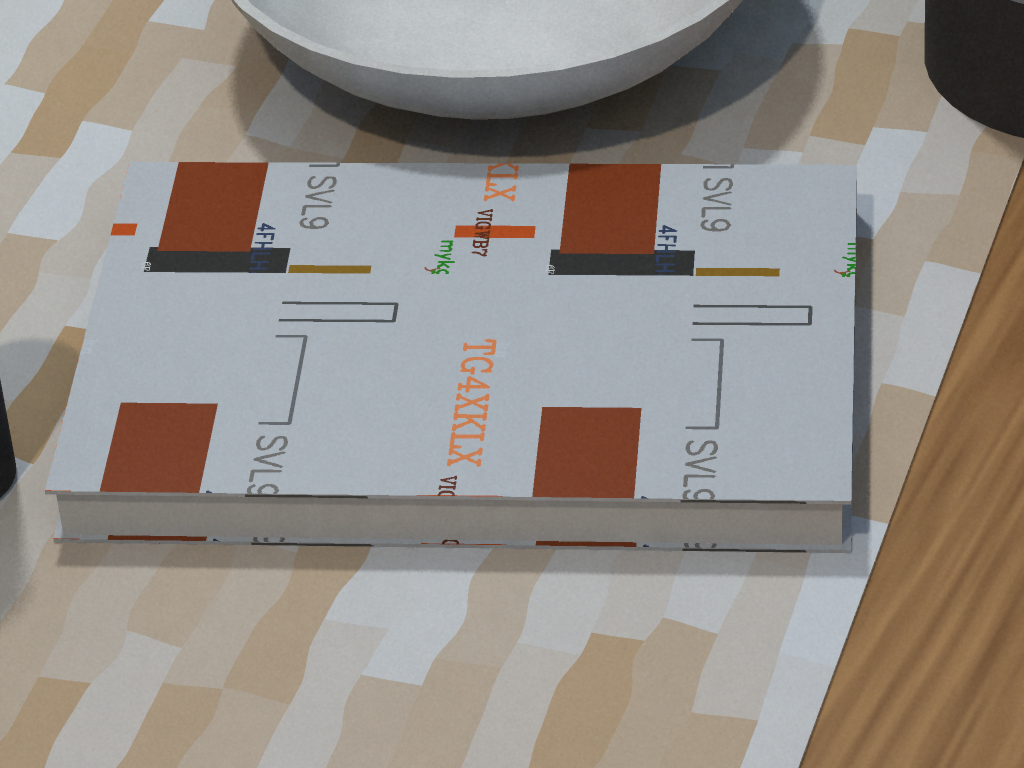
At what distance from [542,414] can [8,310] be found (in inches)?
5.70

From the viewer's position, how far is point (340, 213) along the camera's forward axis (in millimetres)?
915

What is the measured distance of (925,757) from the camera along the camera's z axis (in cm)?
79.0

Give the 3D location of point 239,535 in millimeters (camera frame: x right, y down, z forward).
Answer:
(-61, 34, 850)

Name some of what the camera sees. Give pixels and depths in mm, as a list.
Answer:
- book (469, 358): 871 mm

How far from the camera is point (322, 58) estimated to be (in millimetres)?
928

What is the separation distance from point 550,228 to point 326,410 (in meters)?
0.081

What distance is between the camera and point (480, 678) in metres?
0.814

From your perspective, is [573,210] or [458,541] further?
[573,210]

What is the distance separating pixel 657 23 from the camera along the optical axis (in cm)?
98.6

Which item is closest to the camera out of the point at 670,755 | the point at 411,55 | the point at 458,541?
the point at 670,755

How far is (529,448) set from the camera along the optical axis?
33.32 inches

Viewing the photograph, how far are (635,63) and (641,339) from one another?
8.6 cm

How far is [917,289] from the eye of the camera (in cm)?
90.6

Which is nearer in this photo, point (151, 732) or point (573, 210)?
point (151, 732)

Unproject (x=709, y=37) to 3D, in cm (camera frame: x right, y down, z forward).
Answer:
(5.1, -9.0, 98.9)

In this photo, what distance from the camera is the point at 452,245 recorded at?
903 millimetres

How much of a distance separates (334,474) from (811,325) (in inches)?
4.59
